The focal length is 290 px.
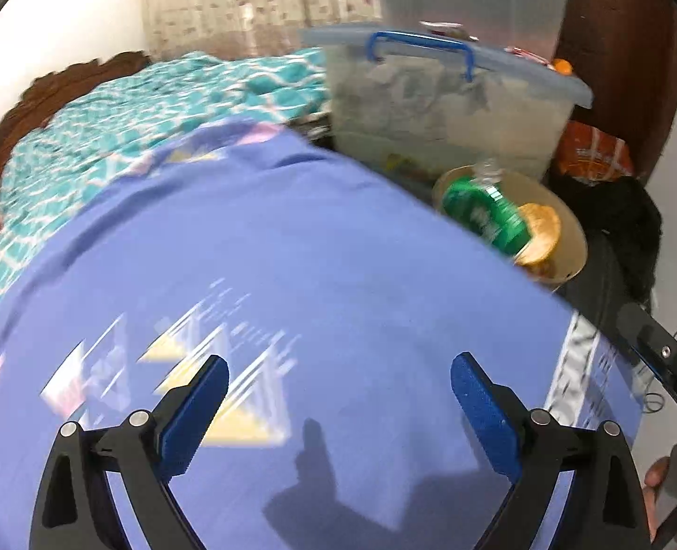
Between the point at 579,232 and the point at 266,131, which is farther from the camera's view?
the point at 266,131

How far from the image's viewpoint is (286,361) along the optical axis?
0.19m

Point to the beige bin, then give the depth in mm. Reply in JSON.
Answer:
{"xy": [570, 247], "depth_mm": 292}

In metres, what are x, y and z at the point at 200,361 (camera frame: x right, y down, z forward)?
(-0.103, 0.064, 0.192)

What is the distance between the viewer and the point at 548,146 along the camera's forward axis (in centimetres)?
30.5

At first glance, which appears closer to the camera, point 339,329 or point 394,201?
point 339,329

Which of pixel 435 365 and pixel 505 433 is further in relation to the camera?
pixel 435 365

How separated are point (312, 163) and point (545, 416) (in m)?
0.34

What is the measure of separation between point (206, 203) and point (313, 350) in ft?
0.78

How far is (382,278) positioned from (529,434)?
0.581 ft

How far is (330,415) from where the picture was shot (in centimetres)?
16.5

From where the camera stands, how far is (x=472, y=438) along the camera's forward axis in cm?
14.6

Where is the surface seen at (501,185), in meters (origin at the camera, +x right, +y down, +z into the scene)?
(0.243, -0.135, 0.368)

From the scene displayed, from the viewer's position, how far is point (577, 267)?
26.1 centimetres

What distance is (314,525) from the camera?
12.0 cm

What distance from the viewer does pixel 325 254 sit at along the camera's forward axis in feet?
0.82

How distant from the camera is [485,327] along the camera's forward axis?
0.20m

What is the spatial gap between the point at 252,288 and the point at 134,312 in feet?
0.41
